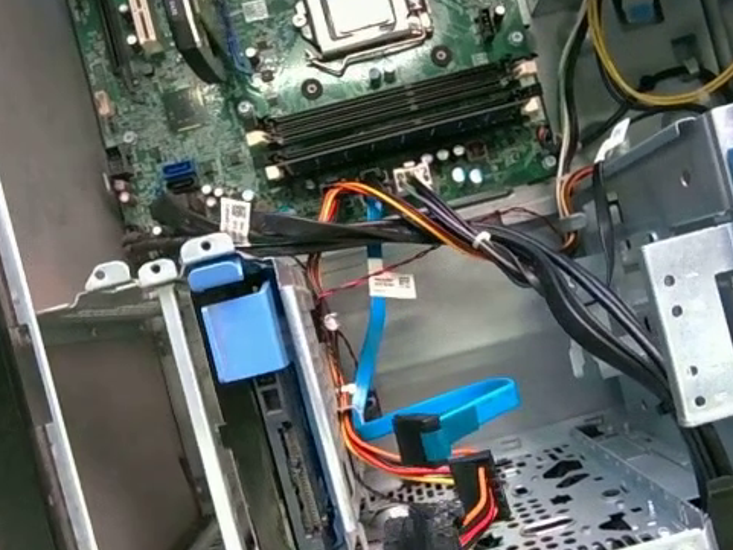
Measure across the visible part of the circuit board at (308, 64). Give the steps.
Actual size ≈ 24.5 cm
Edge pixels: (91, 83), (530, 46)
Size in pixels = √((530 - 91)² + (83 - 46)²) = 441 px
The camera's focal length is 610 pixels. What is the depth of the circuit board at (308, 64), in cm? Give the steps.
Depth = focal length × actual size / size in pixels = 610 × 24.5 / 441 = 33.9 cm
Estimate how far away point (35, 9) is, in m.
0.301
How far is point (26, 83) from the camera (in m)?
0.273
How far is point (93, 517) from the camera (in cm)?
22.8
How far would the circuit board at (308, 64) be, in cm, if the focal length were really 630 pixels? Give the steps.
Depth = focal length × actual size / size in pixels = 630 × 24.5 / 441 = 35.0 cm
